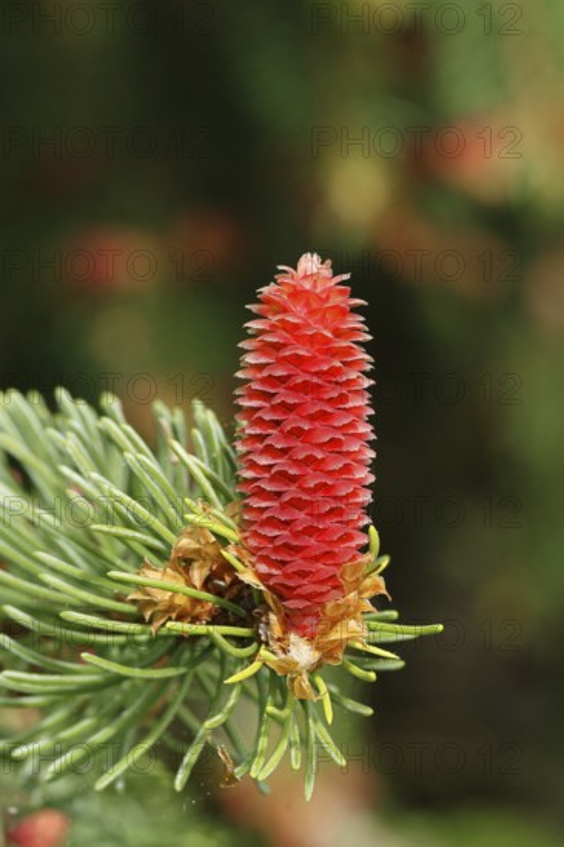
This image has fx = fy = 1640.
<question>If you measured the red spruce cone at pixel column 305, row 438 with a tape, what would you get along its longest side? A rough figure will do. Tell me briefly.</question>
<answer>Around 4 centimeters long.</answer>
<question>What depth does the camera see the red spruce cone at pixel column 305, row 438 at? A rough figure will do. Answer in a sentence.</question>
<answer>It's roughly 19 centimeters from the lens.</answer>
